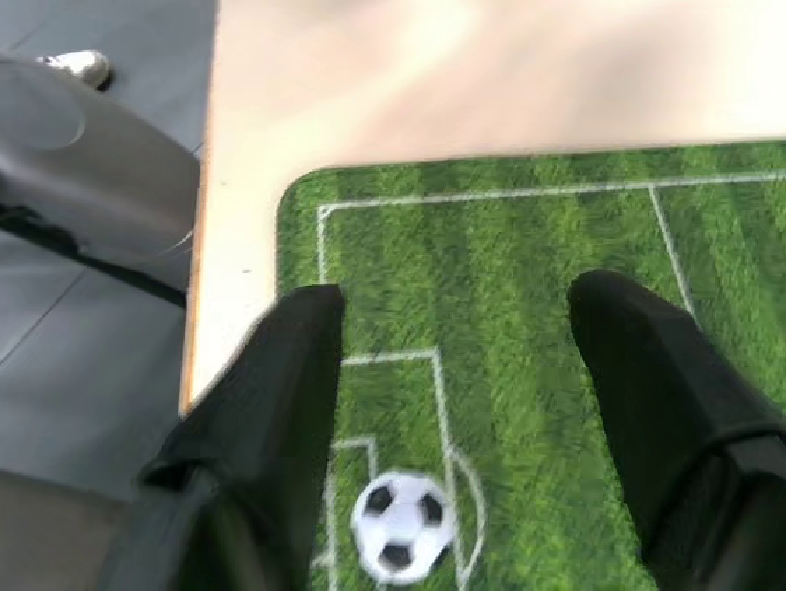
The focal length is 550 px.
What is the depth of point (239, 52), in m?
0.212
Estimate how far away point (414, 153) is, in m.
0.194
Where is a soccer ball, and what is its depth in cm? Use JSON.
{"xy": [403, 523], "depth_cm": 14.2}
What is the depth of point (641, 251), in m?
0.176
